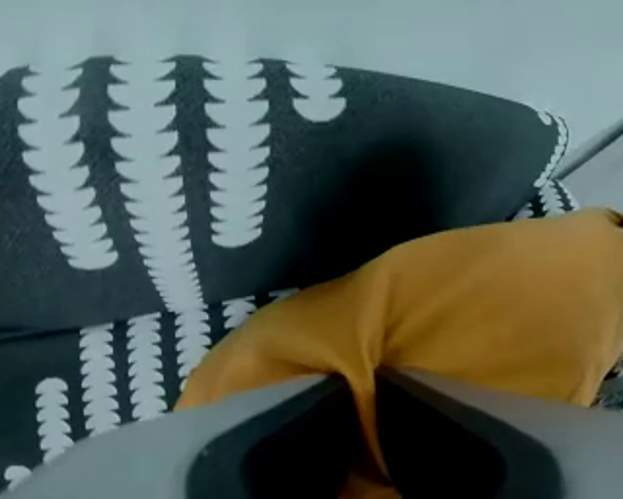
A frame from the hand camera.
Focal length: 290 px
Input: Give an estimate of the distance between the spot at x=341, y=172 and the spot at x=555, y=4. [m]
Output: 0.323 metres
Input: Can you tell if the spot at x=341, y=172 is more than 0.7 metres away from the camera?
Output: no
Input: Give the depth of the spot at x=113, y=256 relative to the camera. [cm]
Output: 25.6 centimetres
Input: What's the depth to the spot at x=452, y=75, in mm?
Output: 288 millimetres
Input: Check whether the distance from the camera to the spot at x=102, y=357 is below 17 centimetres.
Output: no
